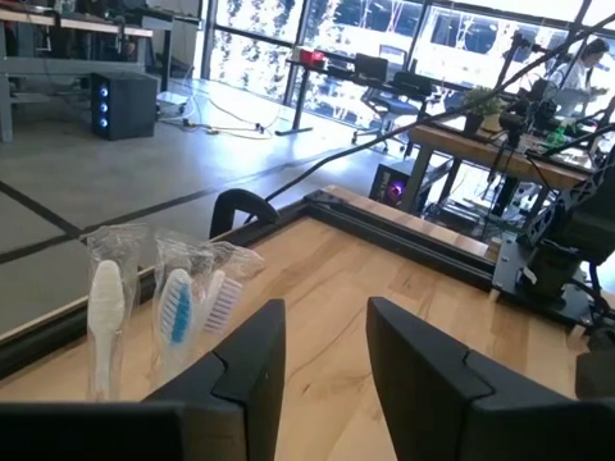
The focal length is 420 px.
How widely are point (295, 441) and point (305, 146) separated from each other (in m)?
4.208

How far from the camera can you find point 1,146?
285.6 cm

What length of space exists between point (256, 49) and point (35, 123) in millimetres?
2704

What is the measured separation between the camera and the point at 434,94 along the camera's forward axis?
3796mm

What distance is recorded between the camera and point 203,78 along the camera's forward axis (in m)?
5.479

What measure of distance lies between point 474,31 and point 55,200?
12.781 feet

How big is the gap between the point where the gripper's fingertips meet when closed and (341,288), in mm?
417

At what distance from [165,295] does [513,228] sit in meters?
2.838

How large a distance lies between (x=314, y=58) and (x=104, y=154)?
7.055ft

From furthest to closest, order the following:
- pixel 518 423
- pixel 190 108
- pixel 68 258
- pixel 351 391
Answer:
pixel 190 108 → pixel 68 258 → pixel 351 391 → pixel 518 423

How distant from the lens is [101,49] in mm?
3393

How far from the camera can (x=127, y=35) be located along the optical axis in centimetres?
329.3

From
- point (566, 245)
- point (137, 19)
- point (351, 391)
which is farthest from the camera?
point (137, 19)

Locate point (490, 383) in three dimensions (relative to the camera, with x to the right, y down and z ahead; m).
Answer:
(0.028, 0.023, 0.063)

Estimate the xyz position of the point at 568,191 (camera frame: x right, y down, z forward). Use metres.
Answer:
(0.332, -0.050, 0.537)

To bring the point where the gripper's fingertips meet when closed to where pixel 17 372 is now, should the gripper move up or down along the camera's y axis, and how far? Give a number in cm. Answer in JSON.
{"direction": "down", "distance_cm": 8.9}

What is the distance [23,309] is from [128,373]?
1570mm

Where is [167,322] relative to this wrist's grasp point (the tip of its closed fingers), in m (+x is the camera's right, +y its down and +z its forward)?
(-0.063, 0.017, 0.057)

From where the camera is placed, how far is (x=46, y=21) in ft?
9.163

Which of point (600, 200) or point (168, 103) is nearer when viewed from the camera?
point (600, 200)

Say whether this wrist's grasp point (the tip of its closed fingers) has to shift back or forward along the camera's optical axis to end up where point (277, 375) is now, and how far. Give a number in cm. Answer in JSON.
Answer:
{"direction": "back", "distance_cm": 2.4}

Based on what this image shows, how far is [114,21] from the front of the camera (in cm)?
318.0

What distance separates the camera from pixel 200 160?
11.221ft

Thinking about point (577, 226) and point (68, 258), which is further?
point (68, 258)

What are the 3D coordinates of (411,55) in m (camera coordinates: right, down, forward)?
(1.083, -1.819, 4.356)

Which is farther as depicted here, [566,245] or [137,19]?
[137,19]

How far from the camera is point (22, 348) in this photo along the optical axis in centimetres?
31.1
